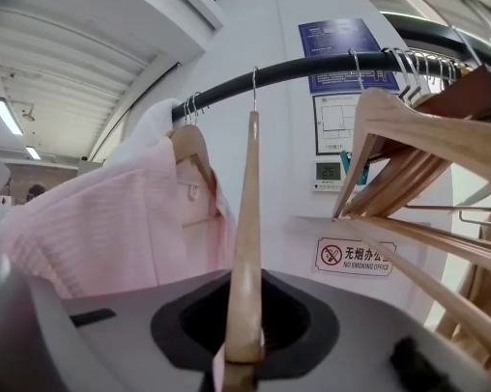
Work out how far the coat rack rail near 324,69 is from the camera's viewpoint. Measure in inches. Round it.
It's 5 in away.
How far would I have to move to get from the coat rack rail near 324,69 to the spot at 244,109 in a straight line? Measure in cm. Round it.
Roughly 50 cm in a straight line.
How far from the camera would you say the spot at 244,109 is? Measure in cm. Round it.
56 cm from the camera.
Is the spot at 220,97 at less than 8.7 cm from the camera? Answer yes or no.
no
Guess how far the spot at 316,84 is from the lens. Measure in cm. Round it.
Roughly 40 cm.
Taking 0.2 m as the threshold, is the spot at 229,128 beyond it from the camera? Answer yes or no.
yes
